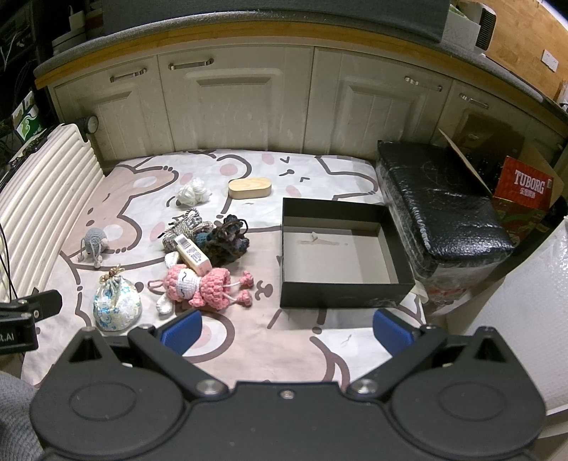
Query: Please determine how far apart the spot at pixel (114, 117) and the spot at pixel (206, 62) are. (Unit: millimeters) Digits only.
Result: 305
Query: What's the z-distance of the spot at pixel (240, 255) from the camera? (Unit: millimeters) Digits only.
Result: 424
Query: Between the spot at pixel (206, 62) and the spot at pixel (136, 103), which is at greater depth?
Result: spot at pixel (136, 103)
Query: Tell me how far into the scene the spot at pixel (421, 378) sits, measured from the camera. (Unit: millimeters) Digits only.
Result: 54
